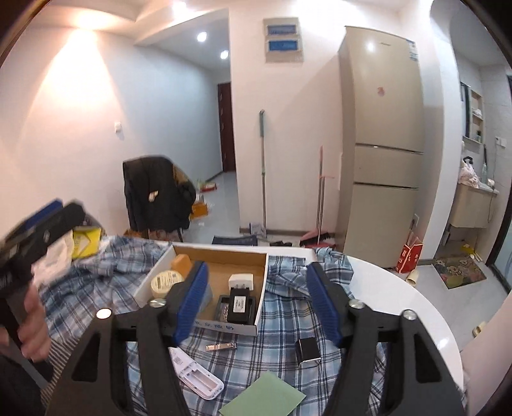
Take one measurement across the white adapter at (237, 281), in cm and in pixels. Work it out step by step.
True span ≈ 4.6 cm
Edge pixels: (228, 281), (253, 281)
Apparent span = 253 - 228 = 25 px
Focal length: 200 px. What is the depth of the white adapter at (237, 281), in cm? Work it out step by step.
Depth = focal length · true span / apparent span = 200 · 4.6 / 25 = 36.8 cm
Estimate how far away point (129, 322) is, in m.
0.060
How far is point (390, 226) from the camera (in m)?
1.170
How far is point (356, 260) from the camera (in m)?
0.440
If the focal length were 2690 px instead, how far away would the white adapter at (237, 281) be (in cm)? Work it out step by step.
Depth = focal length · true span / apparent span = 2690 · 4.6 / 25 = 495.0 cm
